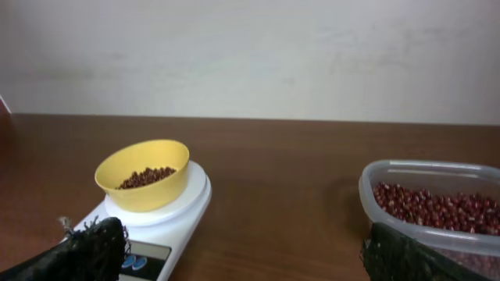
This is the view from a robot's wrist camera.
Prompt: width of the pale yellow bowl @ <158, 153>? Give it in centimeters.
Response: 11.0 cm

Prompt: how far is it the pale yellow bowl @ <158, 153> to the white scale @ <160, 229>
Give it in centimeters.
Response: 12.2 cm

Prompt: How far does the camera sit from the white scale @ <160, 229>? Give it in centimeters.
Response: 30.9 cm

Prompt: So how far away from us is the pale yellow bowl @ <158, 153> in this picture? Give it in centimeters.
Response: 38.8 cm

